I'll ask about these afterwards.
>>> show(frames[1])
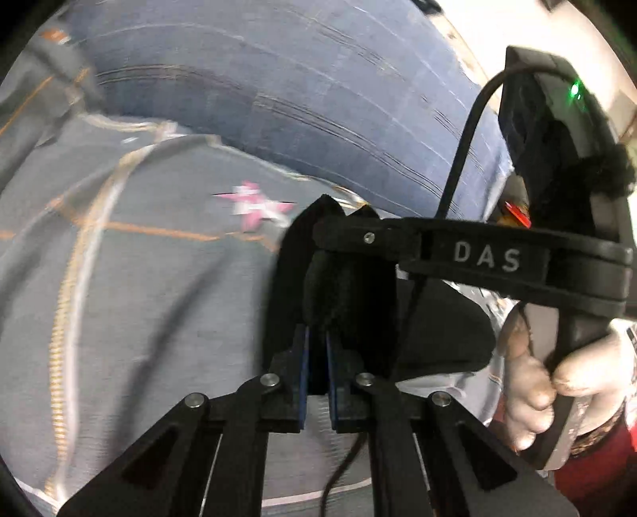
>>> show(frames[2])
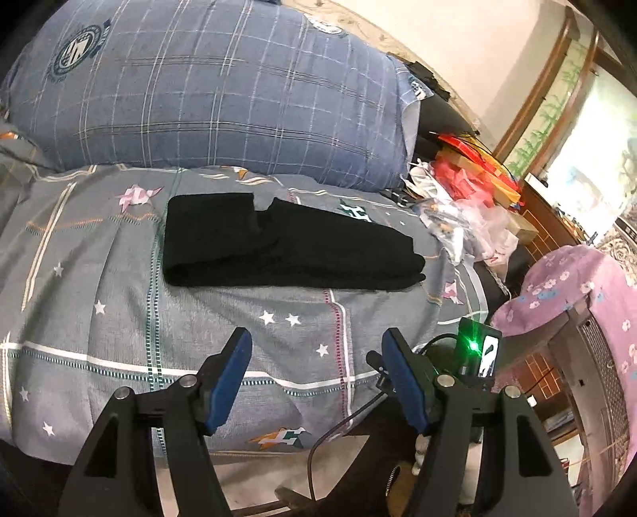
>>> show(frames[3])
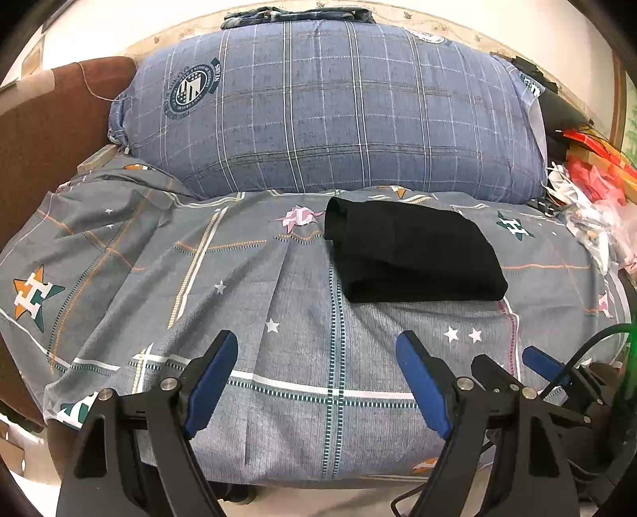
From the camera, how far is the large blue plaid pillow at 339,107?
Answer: About 459 millimetres from the camera.
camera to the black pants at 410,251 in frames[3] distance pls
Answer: The depth is 245 millimetres.
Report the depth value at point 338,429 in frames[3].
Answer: Point 338,429 in frames[3] sits about 187 millimetres away.
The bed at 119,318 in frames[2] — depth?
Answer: 196 millimetres.
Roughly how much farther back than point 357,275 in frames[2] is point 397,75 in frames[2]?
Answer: My estimate is 210 millimetres.
